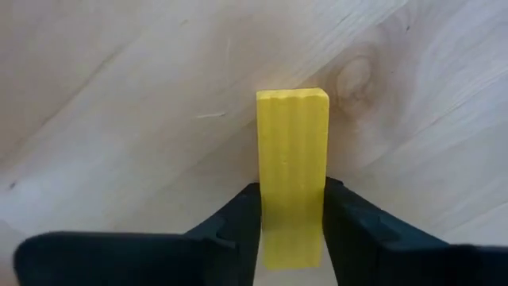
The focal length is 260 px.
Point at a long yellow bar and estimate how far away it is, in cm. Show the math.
Location: (291, 108)
Opposite edges: (259, 178), (325, 178)
Size in pixels = 325 - 259 = 66 px
True size: about 2.3 cm
Depth = focal length * true size / size in pixels = 260 * 2.3 / 66 = 9.1 cm
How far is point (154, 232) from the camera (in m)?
0.117
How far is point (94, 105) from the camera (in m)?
0.093
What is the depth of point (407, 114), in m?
0.100
